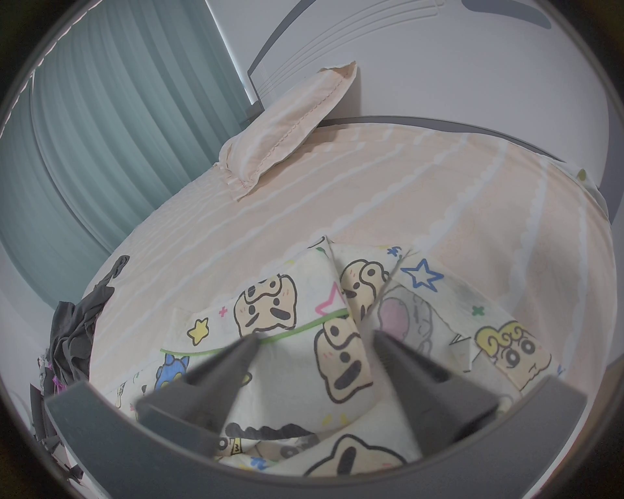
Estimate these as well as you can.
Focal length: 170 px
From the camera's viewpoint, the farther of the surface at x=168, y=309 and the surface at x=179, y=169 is the surface at x=179, y=169.
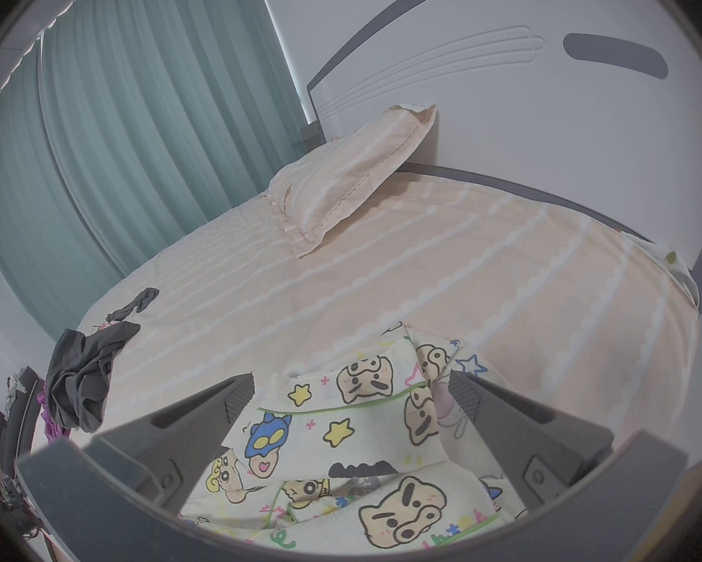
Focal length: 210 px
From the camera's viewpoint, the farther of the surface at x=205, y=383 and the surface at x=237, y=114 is the surface at x=237, y=114.
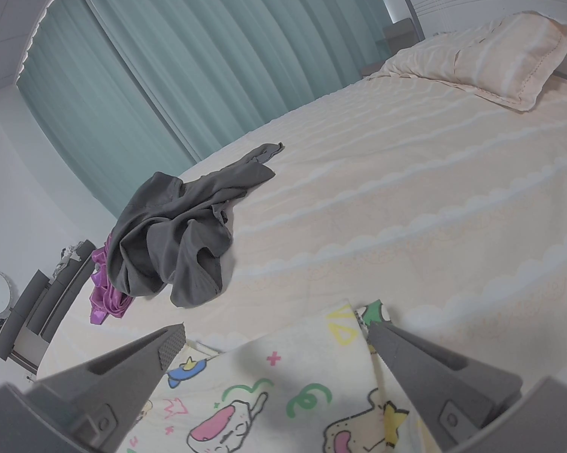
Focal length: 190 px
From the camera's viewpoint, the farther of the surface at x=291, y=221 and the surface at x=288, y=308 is the surface at x=291, y=221.
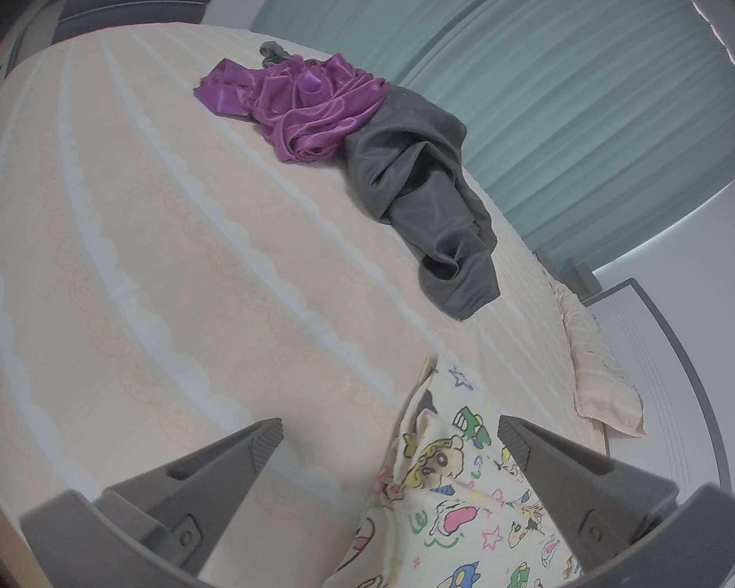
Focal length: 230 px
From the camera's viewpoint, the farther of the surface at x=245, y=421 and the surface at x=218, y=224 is the surface at x=218, y=224.
